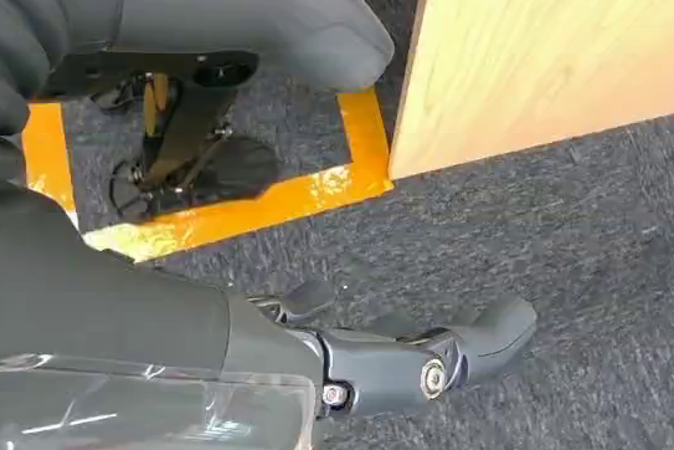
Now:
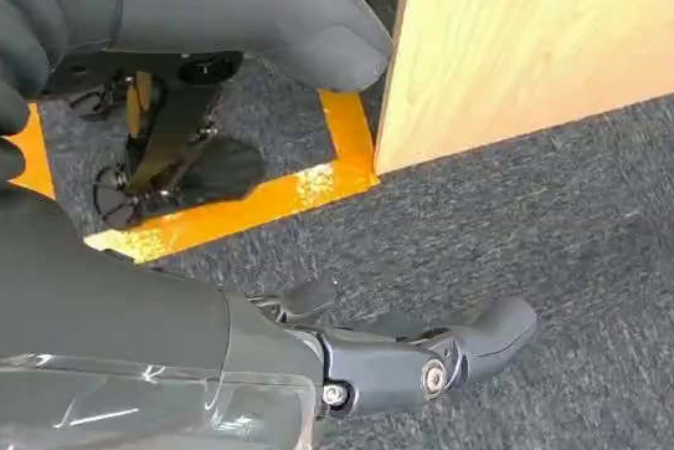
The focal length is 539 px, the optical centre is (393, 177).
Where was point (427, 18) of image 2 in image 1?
[446, 26]
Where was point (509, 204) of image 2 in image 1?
[524, 215]
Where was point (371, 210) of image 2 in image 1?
[384, 215]
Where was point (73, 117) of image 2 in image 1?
[94, 110]
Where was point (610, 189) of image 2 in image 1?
[628, 204]
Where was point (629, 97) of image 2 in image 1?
[652, 111]
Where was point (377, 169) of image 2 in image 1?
[392, 174]
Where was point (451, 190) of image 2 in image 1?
[465, 199]
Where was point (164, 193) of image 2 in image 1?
[178, 190]
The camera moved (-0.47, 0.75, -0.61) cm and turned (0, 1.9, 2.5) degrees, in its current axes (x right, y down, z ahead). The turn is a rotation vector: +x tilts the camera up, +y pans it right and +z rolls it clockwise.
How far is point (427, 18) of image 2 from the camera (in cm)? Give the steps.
In image 1: (446, 26)
Lens distortion: small
Corrected for the turn = (446, 26) rotated by (0, -1.9, -2.5) degrees = (421, 25)
Shift in y = 25 − 18 = 7 px, too small to triangulate
Estimated depth ≈ 43.0 cm
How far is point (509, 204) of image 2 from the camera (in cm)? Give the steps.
In image 1: (524, 215)
Lens distortion: small
Corrected for the turn = (524, 215) rotated by (0, -1.9, -2.5) degrees = (507, 209)
Shift in y = 209 − 204 = 5 px, too small to triangulate
Estimated depth ≈ 80.5 cm
